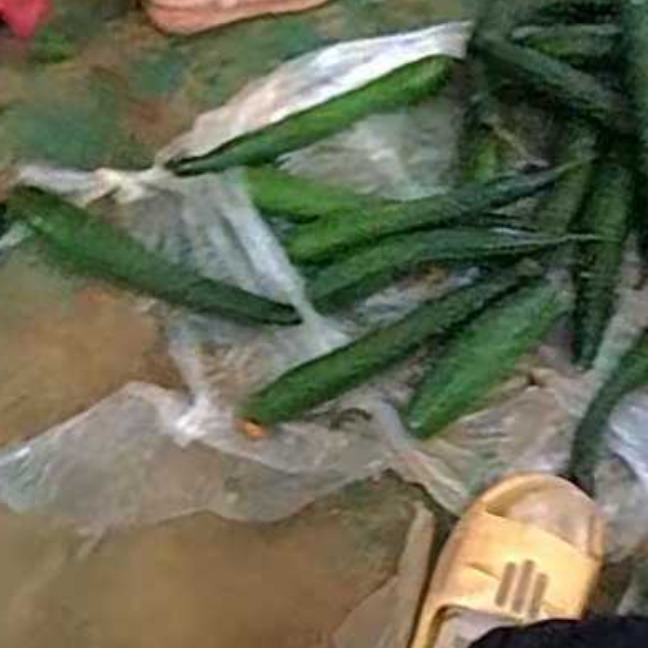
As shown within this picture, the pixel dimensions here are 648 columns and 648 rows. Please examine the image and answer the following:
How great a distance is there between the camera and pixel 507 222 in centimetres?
80.8

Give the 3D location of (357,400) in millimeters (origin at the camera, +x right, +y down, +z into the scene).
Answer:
(28, 64, 786)

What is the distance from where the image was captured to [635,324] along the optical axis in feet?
2.539

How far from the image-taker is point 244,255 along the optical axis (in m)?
0.840

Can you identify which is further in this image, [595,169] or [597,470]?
[595,169]

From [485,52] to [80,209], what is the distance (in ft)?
1.288

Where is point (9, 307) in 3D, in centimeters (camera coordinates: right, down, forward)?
(-27.5, -1.4, 85.6)

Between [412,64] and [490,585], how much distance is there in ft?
1.625

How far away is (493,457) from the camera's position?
0.751m

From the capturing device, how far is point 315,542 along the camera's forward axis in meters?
0.739

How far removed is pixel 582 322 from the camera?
2.557ft

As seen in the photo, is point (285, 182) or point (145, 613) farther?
point (285, 182)

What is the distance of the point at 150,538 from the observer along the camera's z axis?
0.750 m

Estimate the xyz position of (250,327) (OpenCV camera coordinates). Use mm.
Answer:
(-62, 3, 825)

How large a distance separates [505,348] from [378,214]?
160 mm

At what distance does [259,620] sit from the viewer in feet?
2.365

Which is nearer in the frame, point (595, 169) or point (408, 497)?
point (408, 497)

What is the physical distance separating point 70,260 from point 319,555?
346 millimetres

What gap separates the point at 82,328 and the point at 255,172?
0.207 m

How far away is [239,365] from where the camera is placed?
0.807 metres

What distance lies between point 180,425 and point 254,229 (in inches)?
8.04
